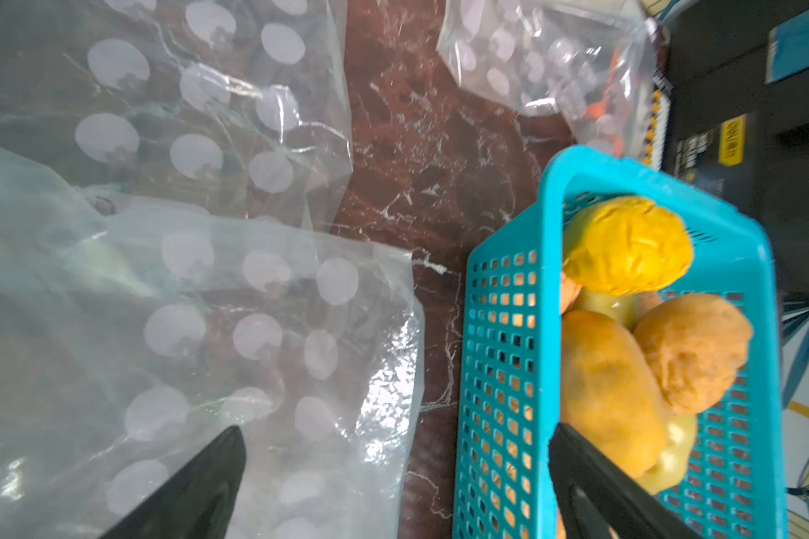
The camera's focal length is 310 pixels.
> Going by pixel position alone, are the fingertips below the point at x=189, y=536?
No.
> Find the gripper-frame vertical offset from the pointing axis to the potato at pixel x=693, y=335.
Down by 40 mm.
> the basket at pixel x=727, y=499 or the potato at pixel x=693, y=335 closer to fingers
The potato.
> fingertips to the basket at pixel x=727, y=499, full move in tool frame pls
Right by 265 mm, then down by 182 mm, then forward by 77 mm.
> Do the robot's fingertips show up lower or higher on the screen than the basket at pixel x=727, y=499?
Higher.
